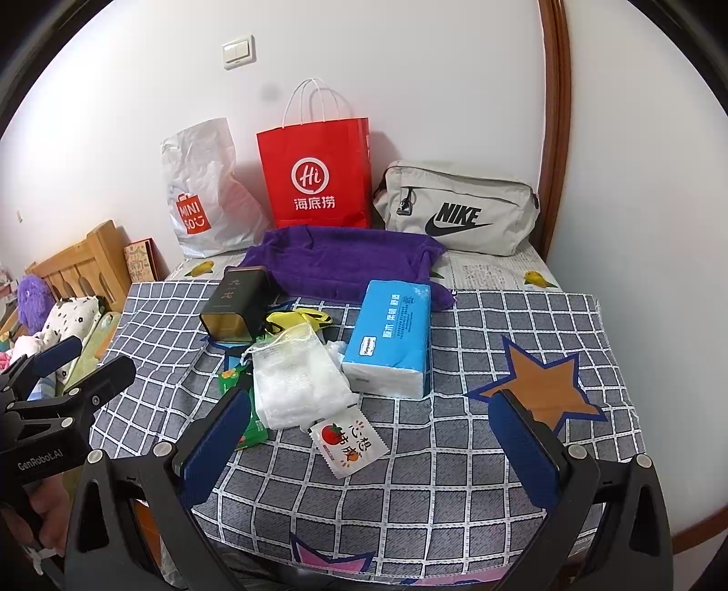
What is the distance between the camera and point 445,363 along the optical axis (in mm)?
352

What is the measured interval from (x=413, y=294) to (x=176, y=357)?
1.258 ft

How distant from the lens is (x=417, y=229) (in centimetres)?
56.5

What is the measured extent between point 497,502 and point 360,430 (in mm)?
164

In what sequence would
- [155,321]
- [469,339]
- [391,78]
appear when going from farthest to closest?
[391,78] → [155,321] → [469,339]

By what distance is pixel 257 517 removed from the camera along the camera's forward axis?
200 mm

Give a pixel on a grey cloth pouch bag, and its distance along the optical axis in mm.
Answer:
[458,208], 530 mm

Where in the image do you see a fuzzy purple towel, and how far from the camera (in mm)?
(345,261), 545 mm

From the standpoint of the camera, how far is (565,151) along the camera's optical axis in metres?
0.504

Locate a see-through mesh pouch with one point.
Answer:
(295, 378)

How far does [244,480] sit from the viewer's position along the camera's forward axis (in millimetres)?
234

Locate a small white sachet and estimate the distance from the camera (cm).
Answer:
(348,441), 26.4 cm

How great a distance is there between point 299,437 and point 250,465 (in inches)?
2.60

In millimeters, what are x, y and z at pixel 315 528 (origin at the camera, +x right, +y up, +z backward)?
(-50, -201, -197)

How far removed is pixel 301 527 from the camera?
0.197 m

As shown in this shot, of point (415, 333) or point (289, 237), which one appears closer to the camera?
point (415, 333)

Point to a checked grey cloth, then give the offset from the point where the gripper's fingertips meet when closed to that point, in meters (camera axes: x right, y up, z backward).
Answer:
(409,477), offset (0.036, -0.120, -0.098)

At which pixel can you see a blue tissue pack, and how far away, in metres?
[391,336], 0.313 metres

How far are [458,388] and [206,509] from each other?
1.056ft

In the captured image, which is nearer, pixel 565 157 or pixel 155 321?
pixel 155 321

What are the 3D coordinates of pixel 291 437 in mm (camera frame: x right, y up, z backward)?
(-87, -142, -280)

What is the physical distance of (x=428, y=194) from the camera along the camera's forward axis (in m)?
0.539

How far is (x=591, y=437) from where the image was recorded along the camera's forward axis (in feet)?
0.772
